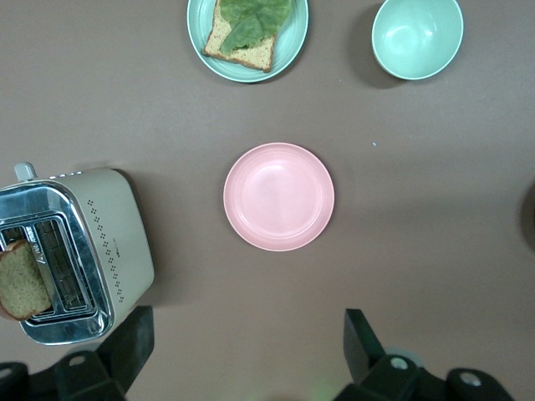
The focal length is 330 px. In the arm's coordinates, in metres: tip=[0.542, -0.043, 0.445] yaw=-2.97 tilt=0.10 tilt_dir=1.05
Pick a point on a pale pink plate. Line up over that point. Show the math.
Pale pink plate: pixel (278, 195)
Spot straight below the gripper: (279, 198)
Offset right in the image ≈ -0.002 m
Offset up in the image ≈ 0.004 m
Image right, in the arm's axes = (cos(yaw), sin(yaw)) = (cos(-2.97), sin(-2.97)) = (-0.985, -0.171)
Image up, in the arm's axes = (-sin(yaw), cos(yaw)) = (0.171, -0.985)
Move = offset right · image right + offset up · image up = -0.002 · (-0.985, -0.171) + 0.004 · (0.171, -0.985) = (0.003, -0.004) m
New position = tip + move = (0.542, -0.043) + (0.003, -0.004) = (0.545, -0.047) m
Distance to move = √(0.003² + (-0.004)²) = 0.005 m
Lined up before moving (within 0.02 m)? 0.005 < 0.02, so yes
